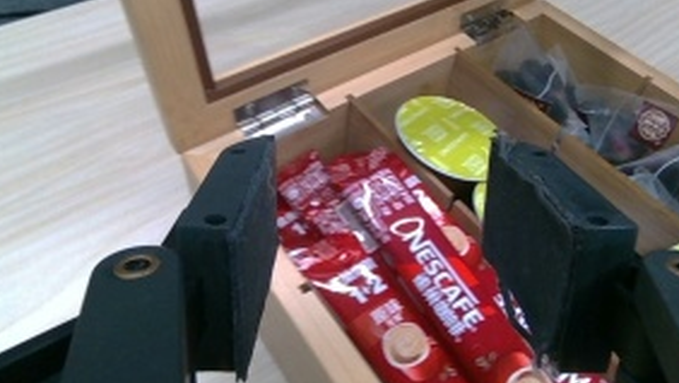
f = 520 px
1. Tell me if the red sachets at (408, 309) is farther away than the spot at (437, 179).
No.
